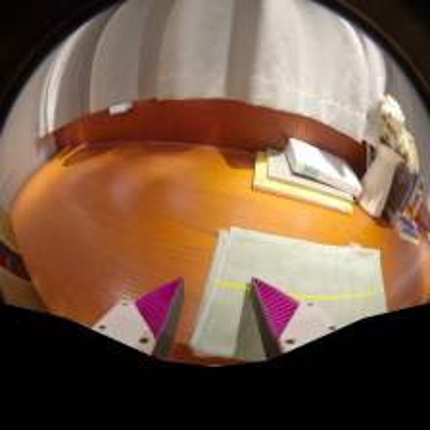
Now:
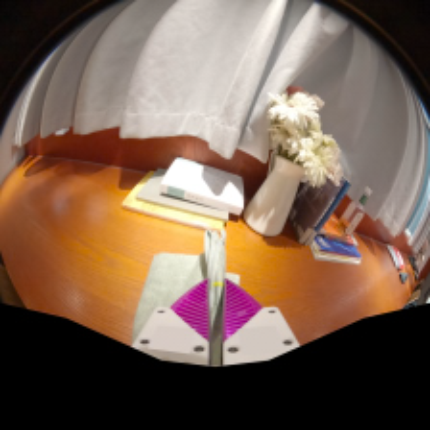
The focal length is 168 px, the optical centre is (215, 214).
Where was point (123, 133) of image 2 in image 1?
[256, 99]
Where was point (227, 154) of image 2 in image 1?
[359, 138]
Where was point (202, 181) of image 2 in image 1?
[327, 162]
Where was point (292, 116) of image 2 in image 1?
[396, 116]
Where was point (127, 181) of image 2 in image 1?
[236, 160]
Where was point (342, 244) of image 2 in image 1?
[410, 227]
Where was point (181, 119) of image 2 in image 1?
[299, 98]
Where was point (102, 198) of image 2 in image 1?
[216, 178]
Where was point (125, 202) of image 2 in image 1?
[256, 181]
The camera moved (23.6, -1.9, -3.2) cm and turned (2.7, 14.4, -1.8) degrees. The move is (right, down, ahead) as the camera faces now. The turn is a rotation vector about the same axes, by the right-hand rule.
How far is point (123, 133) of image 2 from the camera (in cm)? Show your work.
Match in image 1: (256, 99)
Lens distortion: too large to triangulate
Depth ≈ 32.2 cm
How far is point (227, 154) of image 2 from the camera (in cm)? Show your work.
Match in image 1: (359, 138)
Lens distortion: too large to triangulate
Depth ≈ 34.8 cm
